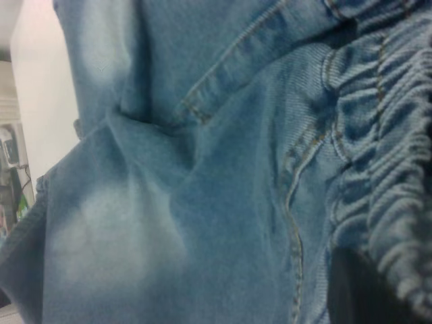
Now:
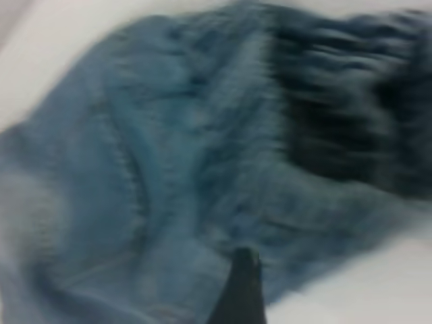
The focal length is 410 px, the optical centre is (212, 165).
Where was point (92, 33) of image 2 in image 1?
out of view
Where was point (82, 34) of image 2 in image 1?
out of view
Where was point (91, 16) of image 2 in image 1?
out of view
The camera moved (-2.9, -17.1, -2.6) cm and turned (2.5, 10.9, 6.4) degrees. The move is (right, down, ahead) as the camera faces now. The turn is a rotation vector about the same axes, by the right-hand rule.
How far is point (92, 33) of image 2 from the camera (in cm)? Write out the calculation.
Same point in image 1: out of view, so can't triangulate
Depth by eye ≈ 33.7 cm
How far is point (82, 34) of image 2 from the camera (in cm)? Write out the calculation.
Same point in image 1: out of view, so can't triangulate
Depth by eye ≈ 34.9 cm
